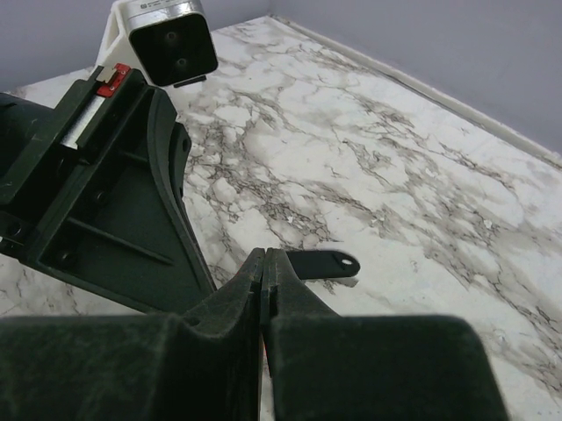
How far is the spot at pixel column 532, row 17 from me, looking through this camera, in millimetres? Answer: 400 mm
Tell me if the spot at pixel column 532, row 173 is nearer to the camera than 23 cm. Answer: No
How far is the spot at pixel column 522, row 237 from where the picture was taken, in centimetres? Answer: 34.5 cm
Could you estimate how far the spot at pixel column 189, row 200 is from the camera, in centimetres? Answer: 37.4 cm
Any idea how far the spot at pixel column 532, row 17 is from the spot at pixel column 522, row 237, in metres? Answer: 0.265 m
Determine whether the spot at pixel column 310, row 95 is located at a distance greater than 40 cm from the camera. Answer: Yes
